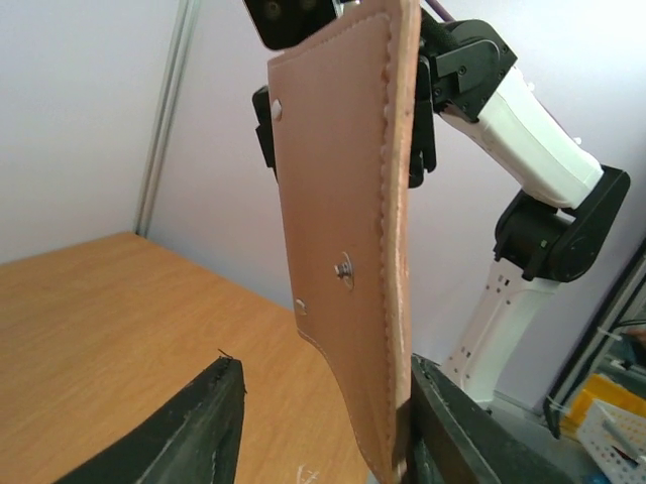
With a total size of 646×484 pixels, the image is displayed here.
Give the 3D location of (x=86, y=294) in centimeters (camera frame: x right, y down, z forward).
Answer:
(-40.8, 9.8, 68.5)

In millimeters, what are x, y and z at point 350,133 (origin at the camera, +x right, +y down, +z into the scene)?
(7, -23, 85)

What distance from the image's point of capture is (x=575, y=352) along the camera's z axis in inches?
29.85

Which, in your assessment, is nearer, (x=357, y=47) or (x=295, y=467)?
(x=357, y=47)

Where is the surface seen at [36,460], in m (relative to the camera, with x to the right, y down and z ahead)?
(-0.298, 0.233, 0.413)

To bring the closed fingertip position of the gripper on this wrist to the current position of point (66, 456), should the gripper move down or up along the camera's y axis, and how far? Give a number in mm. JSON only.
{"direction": "down", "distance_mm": 203}

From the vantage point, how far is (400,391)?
8.2 centimetres

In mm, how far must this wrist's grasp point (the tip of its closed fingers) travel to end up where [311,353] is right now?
683

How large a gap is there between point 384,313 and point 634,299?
82.1cm

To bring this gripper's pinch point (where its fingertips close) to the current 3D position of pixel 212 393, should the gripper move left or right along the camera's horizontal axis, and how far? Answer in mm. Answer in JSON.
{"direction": "left", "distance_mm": 21}

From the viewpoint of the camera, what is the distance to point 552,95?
26.98 inches

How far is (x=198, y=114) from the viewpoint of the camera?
88.7cm

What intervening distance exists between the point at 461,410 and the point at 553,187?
38.5cm

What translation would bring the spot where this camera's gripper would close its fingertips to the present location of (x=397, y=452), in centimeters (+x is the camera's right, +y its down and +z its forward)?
(1.6, 1.2, -1.1)

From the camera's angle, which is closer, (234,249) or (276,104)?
(276,104)

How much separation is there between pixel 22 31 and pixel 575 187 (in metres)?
0.758

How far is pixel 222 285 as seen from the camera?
87.4 centimetres

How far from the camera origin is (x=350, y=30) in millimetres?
81

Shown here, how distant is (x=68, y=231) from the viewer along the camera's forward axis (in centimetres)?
79.6

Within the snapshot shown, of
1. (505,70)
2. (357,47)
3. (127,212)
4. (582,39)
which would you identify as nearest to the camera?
(357,47)

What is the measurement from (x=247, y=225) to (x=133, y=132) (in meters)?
0.316

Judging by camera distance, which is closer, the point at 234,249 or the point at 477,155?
the point at 477,155

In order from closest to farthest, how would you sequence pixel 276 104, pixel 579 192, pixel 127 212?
pixel 276 104 < pixel 579 192 < pixel 127 212

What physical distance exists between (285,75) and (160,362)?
0.585 meters

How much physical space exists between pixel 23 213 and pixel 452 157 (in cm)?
78.7

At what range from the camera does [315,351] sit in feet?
2.508

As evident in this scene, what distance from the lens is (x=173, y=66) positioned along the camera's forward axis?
2.813 feet
